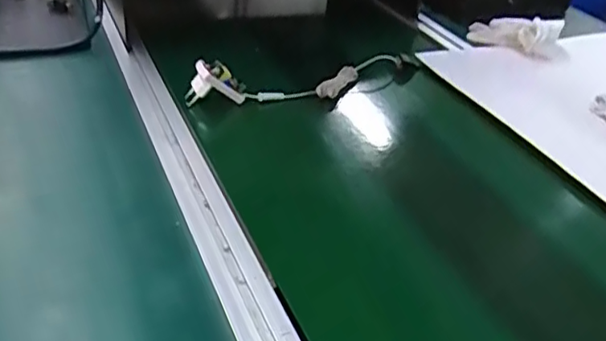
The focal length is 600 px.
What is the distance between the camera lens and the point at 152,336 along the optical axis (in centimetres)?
40.1

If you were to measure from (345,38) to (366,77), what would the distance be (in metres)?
0.20

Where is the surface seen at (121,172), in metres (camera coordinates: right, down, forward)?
(-0.169, 0.002, 0.563)

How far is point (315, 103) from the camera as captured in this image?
0.74 metres

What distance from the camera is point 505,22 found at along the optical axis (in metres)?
0.95

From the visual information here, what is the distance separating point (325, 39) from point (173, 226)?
0.58 meters

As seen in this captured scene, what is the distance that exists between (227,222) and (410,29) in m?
0.58

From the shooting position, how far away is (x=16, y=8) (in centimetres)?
84.8

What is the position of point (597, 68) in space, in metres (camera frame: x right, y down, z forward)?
(0.405, -0.140, 0.832)

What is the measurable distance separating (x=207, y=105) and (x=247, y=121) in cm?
5.7

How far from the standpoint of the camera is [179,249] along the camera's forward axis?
481 mm

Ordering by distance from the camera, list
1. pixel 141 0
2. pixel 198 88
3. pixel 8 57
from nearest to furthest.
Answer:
pixel 198 88
pixel 8 57
pixel 141 0

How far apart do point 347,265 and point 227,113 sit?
23.1cm

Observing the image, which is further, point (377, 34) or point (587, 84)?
point (377, 34)

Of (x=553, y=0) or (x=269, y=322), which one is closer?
(x=269, y=322)

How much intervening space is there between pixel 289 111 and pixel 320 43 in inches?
11.13

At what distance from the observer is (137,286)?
45.2 centimetres

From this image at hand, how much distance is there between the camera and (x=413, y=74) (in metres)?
0.80

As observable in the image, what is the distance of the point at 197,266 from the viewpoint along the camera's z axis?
1.528 feet

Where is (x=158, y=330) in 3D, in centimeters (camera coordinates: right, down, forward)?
(-9.6, 10.7, 40.4)

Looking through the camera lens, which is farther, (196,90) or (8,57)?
(8,57)

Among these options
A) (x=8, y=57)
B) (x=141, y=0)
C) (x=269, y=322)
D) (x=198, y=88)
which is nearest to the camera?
(x=269, y=322)

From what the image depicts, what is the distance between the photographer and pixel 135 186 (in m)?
0.53
